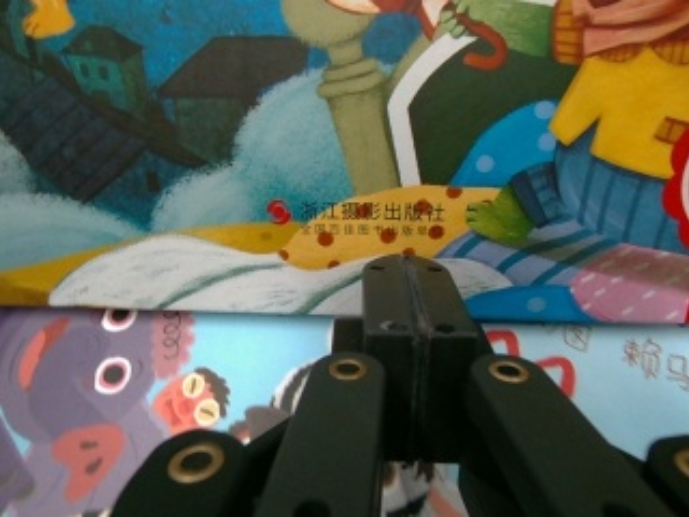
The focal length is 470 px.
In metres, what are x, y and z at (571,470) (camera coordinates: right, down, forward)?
(0.021, 0.019, 0.042)

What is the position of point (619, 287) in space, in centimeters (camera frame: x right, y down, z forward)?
(6.7, 0.7, 11.2)

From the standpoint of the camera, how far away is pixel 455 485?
0.09m

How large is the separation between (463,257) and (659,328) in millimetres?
51

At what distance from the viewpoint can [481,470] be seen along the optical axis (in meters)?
0.06

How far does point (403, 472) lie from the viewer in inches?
3.62

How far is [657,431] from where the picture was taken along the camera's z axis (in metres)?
0.09

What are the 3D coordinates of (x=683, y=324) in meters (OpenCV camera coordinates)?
(0.083, 0.016, 0.111)

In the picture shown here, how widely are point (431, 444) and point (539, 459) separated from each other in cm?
2.7

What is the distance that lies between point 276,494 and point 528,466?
23mm

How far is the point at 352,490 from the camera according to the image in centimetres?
4.1

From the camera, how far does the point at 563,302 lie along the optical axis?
114mm

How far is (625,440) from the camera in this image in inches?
3.55

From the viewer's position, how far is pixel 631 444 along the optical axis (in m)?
0.09

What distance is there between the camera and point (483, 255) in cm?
11.4
